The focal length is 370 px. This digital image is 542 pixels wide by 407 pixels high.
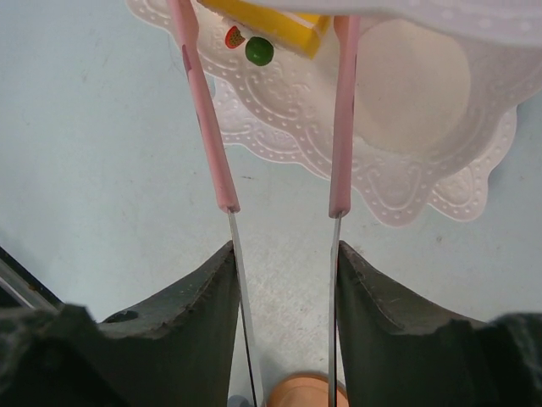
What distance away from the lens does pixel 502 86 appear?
0.517ft

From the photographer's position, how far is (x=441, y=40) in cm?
14.9

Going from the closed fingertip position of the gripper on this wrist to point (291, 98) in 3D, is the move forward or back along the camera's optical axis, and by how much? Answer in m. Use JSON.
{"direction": "forward", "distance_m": 0.039}

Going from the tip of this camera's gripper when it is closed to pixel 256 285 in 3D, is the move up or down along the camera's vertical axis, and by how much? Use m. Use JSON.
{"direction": "down", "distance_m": 0.062}

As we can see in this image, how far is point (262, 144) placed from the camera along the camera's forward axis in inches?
12.59

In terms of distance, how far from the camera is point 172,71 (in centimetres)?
35.5

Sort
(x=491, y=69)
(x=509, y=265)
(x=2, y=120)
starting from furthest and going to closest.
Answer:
1. (x=2, y=120)
2. (x=509, y=265)
3. (x=491, y=69)

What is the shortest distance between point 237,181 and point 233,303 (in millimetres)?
227

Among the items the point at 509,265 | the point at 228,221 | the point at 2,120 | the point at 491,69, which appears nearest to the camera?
the point at 491,69

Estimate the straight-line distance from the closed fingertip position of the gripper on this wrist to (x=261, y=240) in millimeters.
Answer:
204

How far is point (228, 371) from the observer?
0.395 feet

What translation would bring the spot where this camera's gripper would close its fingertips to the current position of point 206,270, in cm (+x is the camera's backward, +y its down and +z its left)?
(3.7, 0.2, 2.5)

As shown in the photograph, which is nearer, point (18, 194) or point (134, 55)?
point (134, 55)

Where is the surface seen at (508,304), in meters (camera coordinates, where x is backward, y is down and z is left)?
(-0.296, 0.086, -0.201)

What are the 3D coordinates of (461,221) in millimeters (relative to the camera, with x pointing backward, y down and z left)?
(-298, 15, -160)

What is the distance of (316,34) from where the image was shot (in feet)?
0.556

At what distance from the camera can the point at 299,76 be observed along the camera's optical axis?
183 mm

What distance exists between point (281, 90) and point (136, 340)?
0.159 m

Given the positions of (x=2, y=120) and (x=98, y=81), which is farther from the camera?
(x=2, y=120)

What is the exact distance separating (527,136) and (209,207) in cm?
28.2

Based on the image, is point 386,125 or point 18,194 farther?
point 18,194

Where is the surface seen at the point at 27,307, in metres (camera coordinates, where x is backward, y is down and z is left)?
(-0.450, 0.126, 0.294)

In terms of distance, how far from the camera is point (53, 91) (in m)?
0.399

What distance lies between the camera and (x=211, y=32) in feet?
0.618

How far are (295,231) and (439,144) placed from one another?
0.641 feet

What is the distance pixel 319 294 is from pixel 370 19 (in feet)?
0.817
